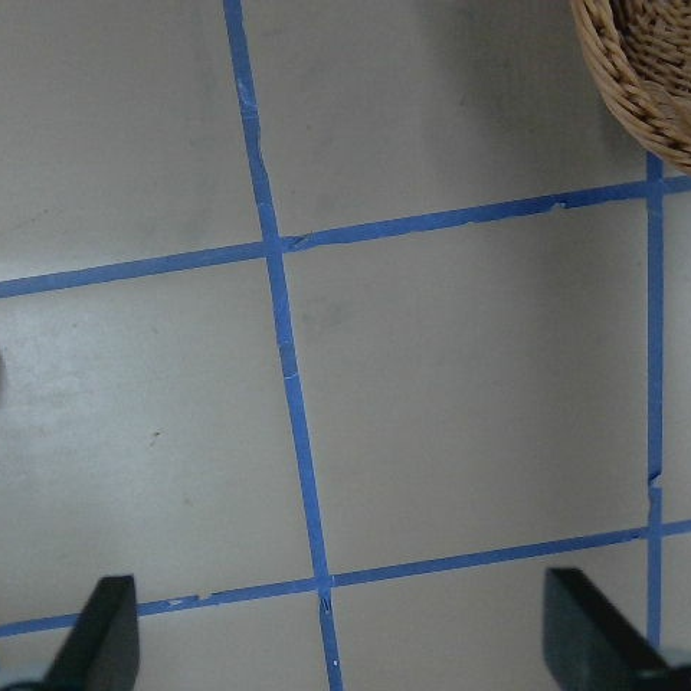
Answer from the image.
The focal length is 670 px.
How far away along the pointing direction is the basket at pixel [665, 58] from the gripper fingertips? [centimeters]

~23.9 centimeters

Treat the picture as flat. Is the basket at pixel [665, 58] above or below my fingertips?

Above

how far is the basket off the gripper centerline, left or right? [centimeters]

Right: 20.1 centimeters

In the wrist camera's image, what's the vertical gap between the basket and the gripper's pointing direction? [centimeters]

Up: 19.5 centimeters

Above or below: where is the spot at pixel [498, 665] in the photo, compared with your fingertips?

Below

